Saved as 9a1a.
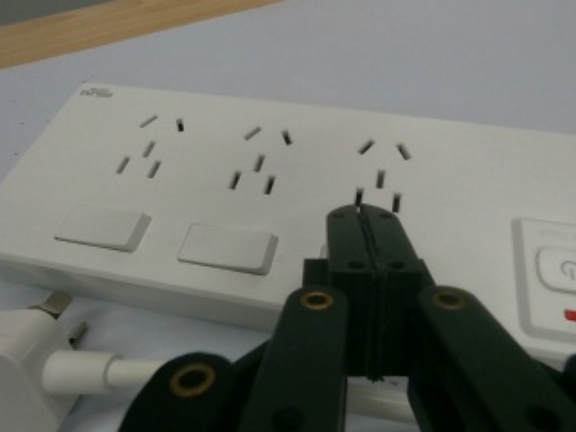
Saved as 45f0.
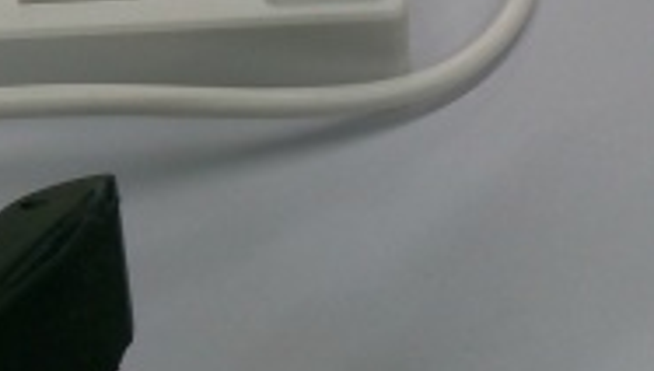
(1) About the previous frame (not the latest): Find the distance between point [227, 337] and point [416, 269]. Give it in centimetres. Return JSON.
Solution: {"estimate_cm": 8.2}
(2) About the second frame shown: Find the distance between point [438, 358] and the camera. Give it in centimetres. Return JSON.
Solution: {"estimate_cm": 16.0}
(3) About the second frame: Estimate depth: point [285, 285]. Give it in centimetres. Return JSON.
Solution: {"estimate_cm": 17.1}
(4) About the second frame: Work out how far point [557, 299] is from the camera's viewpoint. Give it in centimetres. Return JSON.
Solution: {"estimate_cm": 16.4}
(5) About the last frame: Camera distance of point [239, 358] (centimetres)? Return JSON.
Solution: {"estimate_cm": 16.3}
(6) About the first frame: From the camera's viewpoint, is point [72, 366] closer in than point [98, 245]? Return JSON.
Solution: {"estimate": true}
